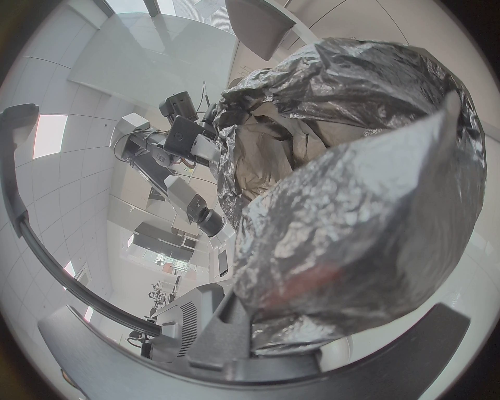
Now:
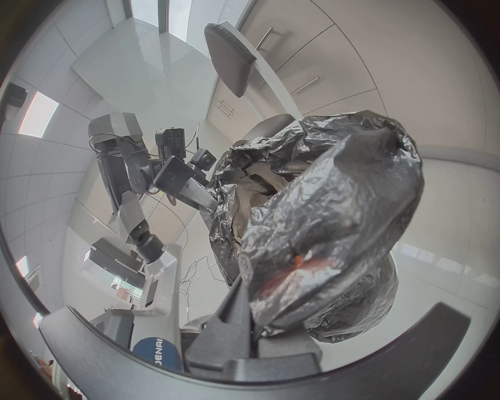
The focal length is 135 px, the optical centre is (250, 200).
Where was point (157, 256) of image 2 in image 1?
[219, 229]
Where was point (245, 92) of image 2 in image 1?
[274, 54]
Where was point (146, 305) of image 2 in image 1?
[221, 275]
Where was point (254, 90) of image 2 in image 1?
[282, 51]
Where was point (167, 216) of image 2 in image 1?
[200, 190]
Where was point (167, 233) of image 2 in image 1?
hidden
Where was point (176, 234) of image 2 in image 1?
[212, 206]
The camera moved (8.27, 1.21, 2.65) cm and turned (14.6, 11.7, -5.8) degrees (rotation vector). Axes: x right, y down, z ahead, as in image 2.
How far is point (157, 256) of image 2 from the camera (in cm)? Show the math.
Match in image 1: (219, 229)
Lens distortion: too large to triangulate
Estimated depth ≈ 34.3 cm
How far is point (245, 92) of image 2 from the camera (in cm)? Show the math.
Match in image 1: (274, 54)
Lens distortion: too large to triangulate
Estimated depth ≈ 53.7 cm
